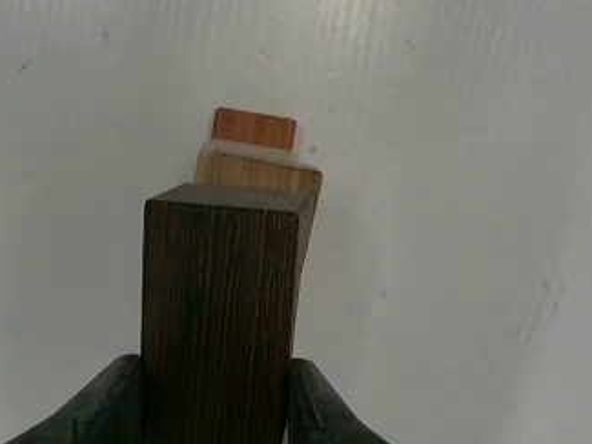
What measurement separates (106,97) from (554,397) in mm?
222

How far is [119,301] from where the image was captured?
285mm

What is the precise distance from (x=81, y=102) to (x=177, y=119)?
3.7 cm

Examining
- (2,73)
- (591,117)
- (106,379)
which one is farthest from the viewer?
(591,117)

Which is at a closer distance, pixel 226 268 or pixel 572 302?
pixel 226 268

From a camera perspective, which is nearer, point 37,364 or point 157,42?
point 157,42

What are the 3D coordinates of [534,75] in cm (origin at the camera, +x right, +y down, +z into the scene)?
(8.9, -5.4, 28.0)

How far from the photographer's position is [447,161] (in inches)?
11.19

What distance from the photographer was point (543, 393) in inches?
12.07

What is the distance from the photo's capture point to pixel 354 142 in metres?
0.280

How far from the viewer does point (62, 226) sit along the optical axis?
278 millimetres

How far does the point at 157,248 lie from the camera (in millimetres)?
136

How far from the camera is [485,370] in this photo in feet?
0.993

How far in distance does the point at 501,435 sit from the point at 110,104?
21.3 cm

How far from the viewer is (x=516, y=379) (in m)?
0.304

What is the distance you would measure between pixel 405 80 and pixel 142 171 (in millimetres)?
105

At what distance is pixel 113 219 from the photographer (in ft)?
0.914

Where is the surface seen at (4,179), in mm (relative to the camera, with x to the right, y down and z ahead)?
(-113, -17, 272)

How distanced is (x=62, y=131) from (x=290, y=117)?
0.087 m

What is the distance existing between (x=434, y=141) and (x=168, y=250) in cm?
16.9

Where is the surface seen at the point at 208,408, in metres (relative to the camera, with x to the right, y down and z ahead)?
(-0.018, 0.038, 0.141)

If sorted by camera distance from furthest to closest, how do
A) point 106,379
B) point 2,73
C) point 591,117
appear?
1. point 591,117
2. point 2,73
3. point 106,379

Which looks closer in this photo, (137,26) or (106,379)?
(106,379)
